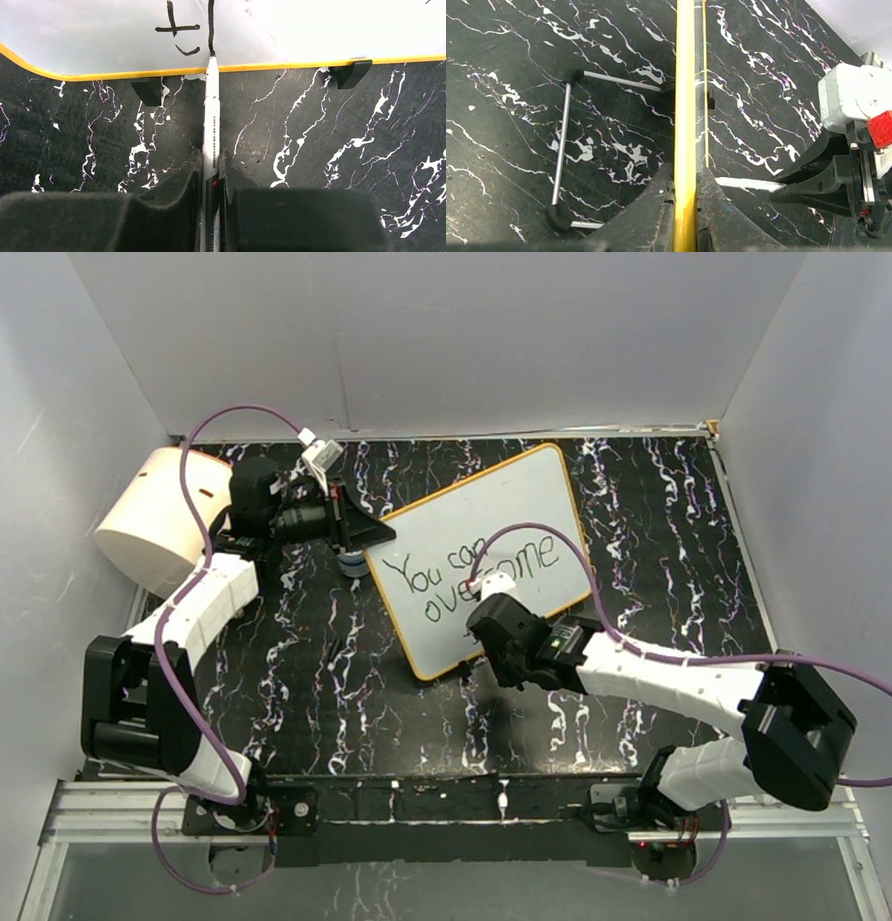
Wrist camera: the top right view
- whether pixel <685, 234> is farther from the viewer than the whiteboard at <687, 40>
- Nope.
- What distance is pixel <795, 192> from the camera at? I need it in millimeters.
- 351 mm.
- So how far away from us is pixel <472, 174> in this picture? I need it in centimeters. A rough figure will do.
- 32 cm.
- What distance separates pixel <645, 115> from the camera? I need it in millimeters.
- 424 mm.
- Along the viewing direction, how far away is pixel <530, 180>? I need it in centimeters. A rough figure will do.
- 34 cm.
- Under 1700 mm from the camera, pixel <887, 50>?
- Yep.
